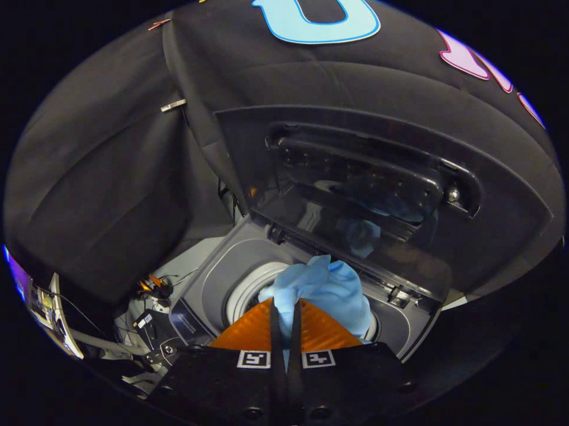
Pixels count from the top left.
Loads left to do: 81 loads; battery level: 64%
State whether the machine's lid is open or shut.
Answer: Open
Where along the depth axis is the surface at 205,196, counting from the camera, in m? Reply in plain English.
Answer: It's roughly 0.998m from the lens.
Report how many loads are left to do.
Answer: 81 loads
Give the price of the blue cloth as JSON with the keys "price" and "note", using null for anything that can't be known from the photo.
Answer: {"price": null, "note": "The photo can't show what the cloth cost."}
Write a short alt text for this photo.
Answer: A gripper with orange fingers holds a light blue cloth over an open top-loading washing machine.
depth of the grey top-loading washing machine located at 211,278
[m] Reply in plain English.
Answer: Its depth is about 0.293m.
